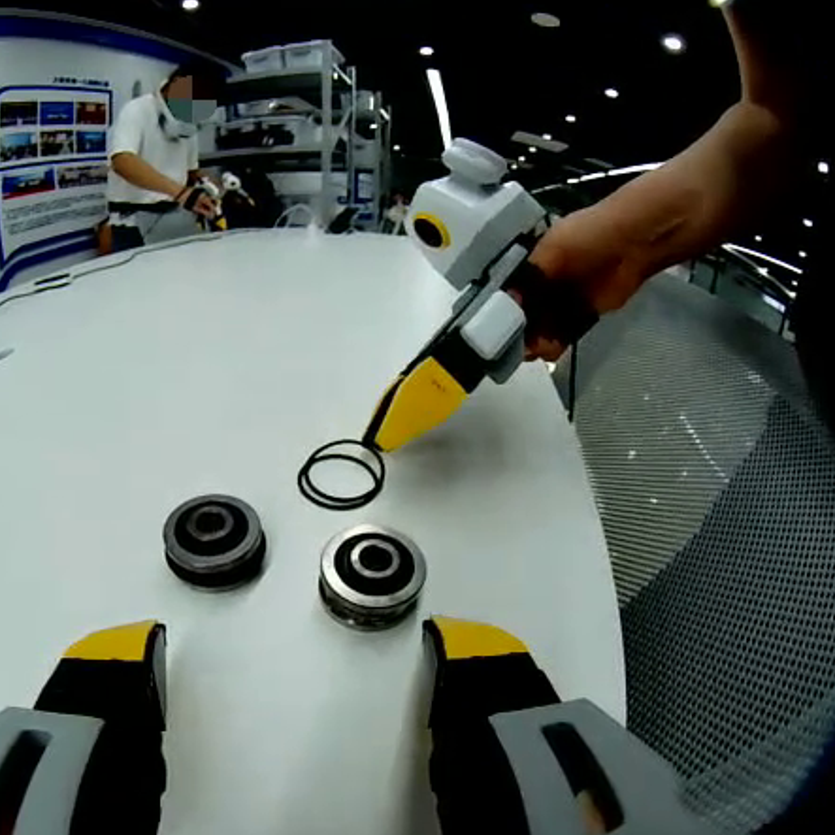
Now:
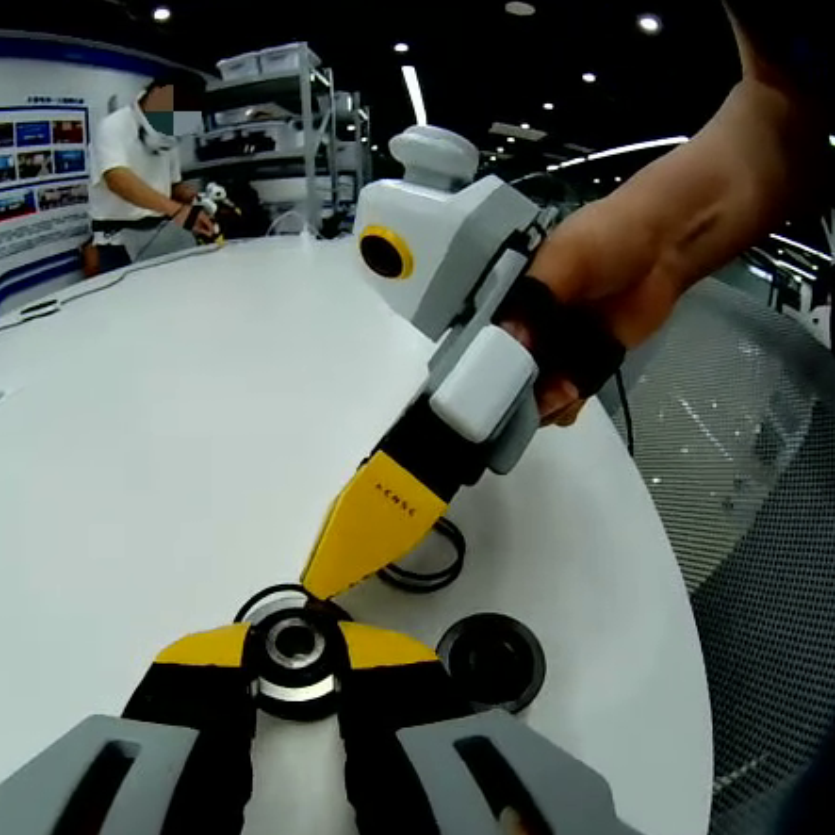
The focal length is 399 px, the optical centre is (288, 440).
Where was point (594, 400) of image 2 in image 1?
[552, 386]
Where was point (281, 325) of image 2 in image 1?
[271, 305]
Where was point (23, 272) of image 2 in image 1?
[38, 247]
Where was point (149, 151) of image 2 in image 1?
[168, 138]
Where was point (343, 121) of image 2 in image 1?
[364, 120]
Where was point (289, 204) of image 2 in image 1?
[303, 197]
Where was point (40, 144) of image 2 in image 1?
[63, 123]
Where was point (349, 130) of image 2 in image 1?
[370, 129]
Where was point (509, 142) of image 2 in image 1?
[531, 151]
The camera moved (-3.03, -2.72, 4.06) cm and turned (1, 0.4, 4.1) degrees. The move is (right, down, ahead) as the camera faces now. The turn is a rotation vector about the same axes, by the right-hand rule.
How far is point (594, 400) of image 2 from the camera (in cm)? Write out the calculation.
Same point in image 1: (552, 386)
Lens distortion: too large to triangulate
Depth ≈ 28.1 cm
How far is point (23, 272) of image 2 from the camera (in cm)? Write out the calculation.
Same point in image 1: (38, 247)
Lens distortion: too large to triangulate
Depth ≈ 184.2 cm
